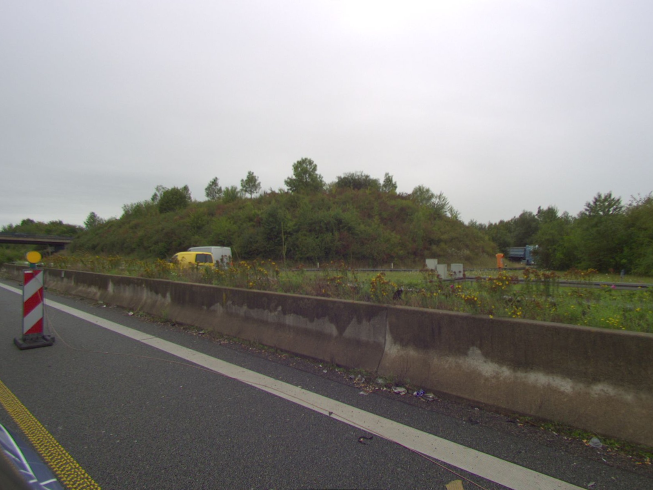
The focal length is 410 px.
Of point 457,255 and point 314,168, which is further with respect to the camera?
point 314,168

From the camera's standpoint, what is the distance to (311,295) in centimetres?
650

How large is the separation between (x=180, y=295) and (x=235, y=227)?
56.9 meters

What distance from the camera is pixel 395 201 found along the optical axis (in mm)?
75562

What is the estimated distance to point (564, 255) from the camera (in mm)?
42291

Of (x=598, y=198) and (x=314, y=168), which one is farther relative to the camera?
(x=314, y=168)

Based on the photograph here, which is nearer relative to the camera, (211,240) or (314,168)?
(211,240)

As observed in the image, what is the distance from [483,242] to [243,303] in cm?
7555

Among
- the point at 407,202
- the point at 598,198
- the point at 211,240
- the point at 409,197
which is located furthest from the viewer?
the point at 409,197

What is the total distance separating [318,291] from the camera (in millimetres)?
6469

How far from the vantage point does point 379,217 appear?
69.2 meters

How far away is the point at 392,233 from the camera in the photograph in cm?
6610

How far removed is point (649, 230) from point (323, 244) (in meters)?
36.2

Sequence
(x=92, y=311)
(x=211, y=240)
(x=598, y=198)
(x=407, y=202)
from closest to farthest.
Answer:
(x=92, y=311)
(x=598, y=198)
(x=211, y=240)
(x=407, y=202)

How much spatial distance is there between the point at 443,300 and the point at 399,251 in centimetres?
5645

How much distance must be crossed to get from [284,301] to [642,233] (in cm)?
3904

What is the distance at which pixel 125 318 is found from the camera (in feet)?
29.9

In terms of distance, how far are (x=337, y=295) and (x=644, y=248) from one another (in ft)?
117

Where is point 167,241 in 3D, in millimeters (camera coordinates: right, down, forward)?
(-27337, -526, 70690)

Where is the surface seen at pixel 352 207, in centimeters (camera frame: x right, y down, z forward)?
(454, -644, 7120)

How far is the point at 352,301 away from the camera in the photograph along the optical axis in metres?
6.15

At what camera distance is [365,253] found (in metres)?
57.9

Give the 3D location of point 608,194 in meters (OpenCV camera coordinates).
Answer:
(25.70, -4.49, 36.43)
